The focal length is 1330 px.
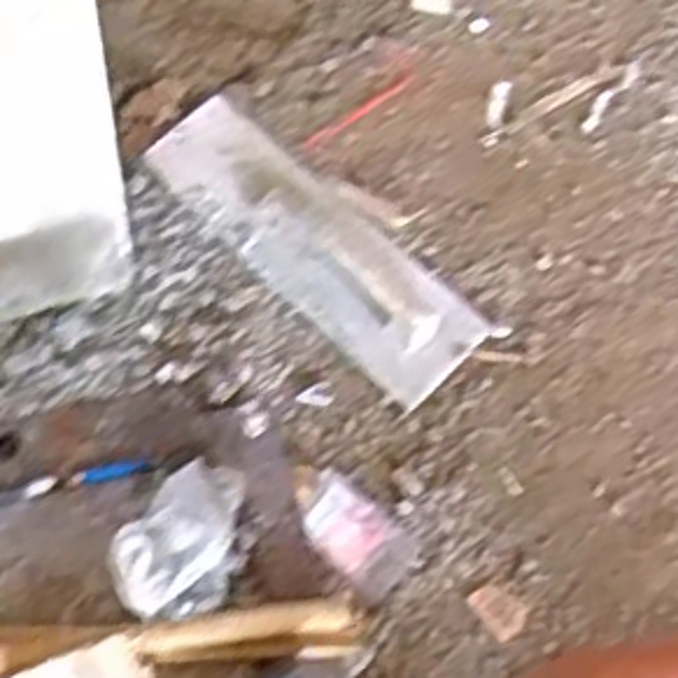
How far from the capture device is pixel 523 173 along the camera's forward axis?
1.683 m

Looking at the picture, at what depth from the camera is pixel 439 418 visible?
1.586 m

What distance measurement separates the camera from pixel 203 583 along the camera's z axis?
1.115 m

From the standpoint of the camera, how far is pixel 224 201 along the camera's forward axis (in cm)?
160.4

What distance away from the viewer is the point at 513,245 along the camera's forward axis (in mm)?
1662

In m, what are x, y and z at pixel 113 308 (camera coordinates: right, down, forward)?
(-0.268, -0.036, 1.564)

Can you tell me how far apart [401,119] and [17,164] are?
0.613 metres

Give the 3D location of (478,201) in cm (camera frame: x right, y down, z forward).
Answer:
(17.4, -17.2, 166.2)

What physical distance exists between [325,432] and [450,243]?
0.285 metres

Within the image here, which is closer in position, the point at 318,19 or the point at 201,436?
the point at 201,436

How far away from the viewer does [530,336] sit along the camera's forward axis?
163.0 centimetres

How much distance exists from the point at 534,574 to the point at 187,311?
1.687ft

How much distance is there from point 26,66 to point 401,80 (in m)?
0.719

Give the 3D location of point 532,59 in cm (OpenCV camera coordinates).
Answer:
(25.1, -36.4, 173.5)

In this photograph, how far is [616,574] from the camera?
1526mm

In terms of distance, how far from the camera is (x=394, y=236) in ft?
5.365

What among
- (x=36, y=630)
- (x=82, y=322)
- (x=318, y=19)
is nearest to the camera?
(x=36, y=630)

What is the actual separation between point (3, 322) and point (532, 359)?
0.635m

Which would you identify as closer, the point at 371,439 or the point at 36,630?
the point at 36,630

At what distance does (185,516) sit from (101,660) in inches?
5.38

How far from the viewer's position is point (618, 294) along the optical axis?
1652mm

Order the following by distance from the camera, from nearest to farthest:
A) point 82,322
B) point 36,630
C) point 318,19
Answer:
1. point 36,630
2. point 82,322
3. point 318,19

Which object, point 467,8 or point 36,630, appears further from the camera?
point 467,8
